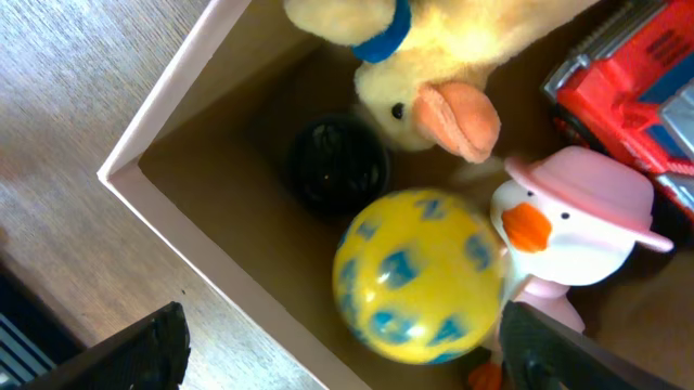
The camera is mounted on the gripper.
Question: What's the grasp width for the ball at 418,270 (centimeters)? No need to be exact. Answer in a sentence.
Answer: From the image, the width of the ball at 418,270 is estimated at 6 cm.

